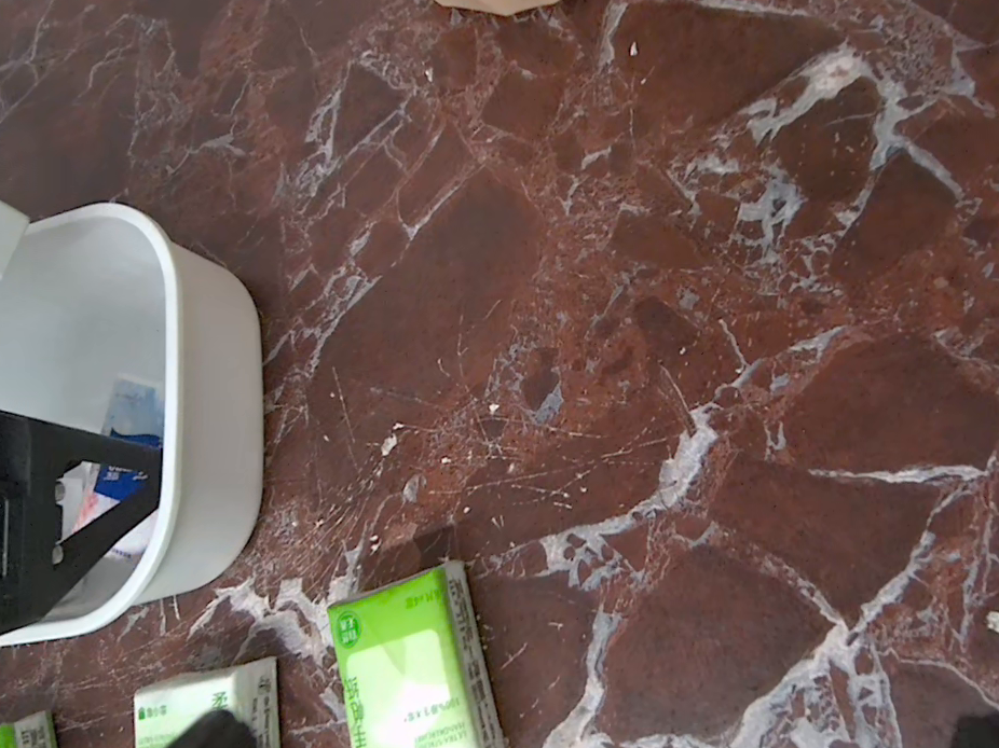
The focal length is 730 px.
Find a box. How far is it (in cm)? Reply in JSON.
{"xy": [420, 702], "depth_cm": 26.6}
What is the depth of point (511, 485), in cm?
30.4
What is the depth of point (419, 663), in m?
0.270
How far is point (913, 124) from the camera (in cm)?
28.2
